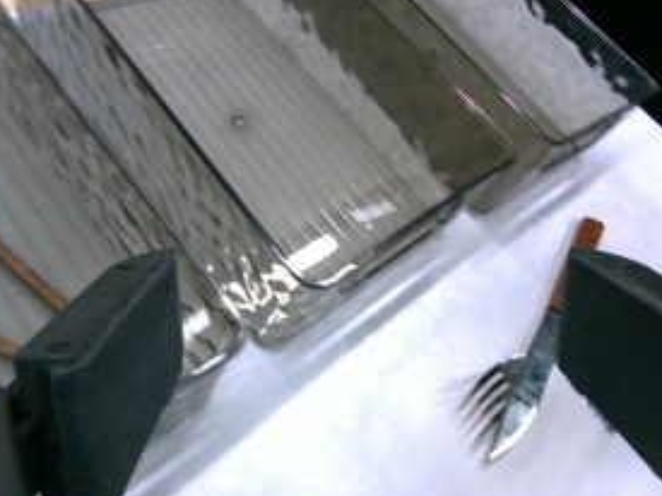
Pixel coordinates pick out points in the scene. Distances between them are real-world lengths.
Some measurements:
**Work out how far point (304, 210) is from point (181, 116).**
It comes to 3.7 in.

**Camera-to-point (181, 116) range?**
About 12.2 in from the camera.

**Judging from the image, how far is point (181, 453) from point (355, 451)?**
Roughly 3.1 in in a straight line.

